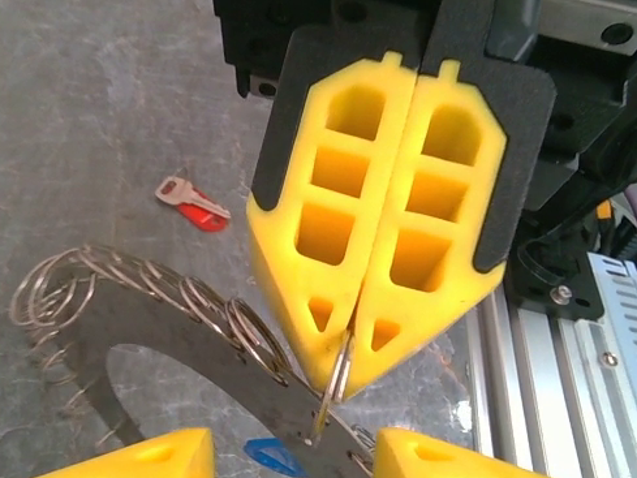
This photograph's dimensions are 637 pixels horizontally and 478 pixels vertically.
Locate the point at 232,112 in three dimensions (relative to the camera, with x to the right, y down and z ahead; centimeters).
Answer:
(-7.1, -10.4, 42.2)

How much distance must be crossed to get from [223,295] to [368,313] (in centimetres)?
22.2

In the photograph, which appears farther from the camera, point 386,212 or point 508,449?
point 508,449

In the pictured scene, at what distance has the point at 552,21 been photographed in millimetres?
118

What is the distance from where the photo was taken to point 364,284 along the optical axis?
9.7cm

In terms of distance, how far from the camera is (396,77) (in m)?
0.100

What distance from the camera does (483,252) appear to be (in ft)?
0.317

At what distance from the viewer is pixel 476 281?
0.316 ft

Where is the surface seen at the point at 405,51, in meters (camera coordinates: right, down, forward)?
(0.017, -0.036, 0.102)

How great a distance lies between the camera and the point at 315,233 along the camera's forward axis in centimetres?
10.3

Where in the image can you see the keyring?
(76, 318)

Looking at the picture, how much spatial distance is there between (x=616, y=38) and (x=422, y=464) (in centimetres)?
10.3

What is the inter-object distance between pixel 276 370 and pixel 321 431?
0.016m

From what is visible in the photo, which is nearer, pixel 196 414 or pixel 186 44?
pixel 196 414

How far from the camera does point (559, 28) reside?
0.119 metres

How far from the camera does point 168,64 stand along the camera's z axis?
44.4 centimetres

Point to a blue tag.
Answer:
(272,456)

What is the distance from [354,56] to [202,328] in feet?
0.212

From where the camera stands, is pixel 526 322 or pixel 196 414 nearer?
pixel 196 414
